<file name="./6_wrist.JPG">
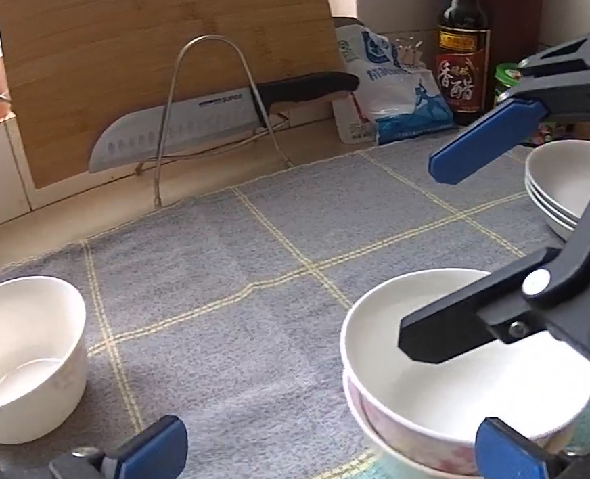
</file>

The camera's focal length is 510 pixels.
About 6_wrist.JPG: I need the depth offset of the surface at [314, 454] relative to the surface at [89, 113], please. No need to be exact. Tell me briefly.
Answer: I'd say -8 inches.
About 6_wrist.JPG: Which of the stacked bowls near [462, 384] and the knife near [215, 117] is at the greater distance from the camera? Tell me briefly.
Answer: I think the knife.
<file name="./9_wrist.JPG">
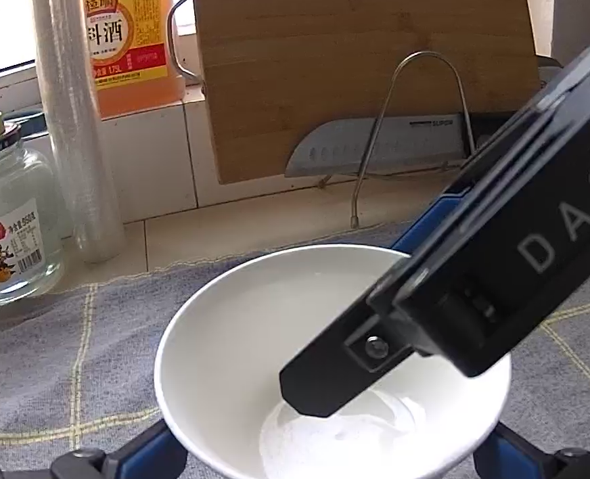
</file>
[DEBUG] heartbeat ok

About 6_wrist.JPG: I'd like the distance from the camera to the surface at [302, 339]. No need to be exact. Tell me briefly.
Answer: 12 inches from the camera.
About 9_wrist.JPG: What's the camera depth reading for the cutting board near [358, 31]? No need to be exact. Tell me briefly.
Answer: Looks like 17 inches.
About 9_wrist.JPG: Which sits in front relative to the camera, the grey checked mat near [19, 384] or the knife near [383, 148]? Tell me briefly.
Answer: The grey checked mat, I think.
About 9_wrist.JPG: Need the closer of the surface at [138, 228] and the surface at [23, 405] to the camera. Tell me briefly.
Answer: The surface at [23, 405] is nearer the lens.
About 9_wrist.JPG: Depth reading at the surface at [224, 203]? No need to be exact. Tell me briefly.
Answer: Its depth is about 20 inches.
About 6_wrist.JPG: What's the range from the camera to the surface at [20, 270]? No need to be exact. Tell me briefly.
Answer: The camera is 15 inches from the surface at [20, 270].
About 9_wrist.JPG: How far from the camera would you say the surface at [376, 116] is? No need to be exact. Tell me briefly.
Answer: The depth is 17 inches.
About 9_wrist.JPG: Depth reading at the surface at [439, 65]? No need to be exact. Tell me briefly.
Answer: I'd say 18 inches.
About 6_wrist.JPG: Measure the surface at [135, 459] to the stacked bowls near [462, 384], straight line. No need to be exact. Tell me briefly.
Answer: That's roughly 8 inches.
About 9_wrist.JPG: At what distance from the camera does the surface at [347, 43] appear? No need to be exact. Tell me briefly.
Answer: 17 inches, roughly.
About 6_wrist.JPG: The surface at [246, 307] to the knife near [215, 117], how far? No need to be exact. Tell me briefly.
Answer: I'd say 9 inches.
